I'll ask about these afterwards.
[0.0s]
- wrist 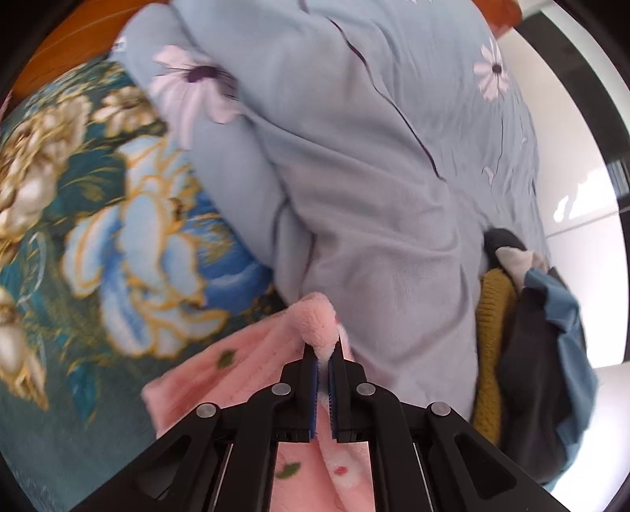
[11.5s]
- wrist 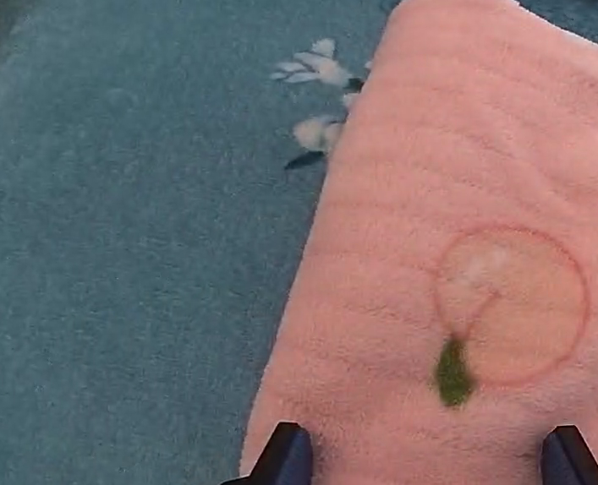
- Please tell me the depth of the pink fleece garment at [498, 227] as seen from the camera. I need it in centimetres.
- About 12.6 centimetres from the camera.
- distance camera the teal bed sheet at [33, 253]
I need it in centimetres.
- That's 19.7 centimetres.
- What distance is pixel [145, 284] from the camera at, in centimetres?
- That's 18.7 centimetres.
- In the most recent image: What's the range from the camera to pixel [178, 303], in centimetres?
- It's 18.3 centimetres away.
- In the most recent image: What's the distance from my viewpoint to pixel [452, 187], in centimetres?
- About 13.0 centimetres.
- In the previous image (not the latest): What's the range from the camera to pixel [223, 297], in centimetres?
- Looks like 16.3 centimetres.
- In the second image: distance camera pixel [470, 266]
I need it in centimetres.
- It's roughly 12.3 centimetres from the lens.
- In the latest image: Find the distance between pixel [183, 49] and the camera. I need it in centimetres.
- It's 23.1 centimetres away.
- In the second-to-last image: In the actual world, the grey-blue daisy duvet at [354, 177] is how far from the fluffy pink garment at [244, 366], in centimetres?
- ~10.9 centimetres
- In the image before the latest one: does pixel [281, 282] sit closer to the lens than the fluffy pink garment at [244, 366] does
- no
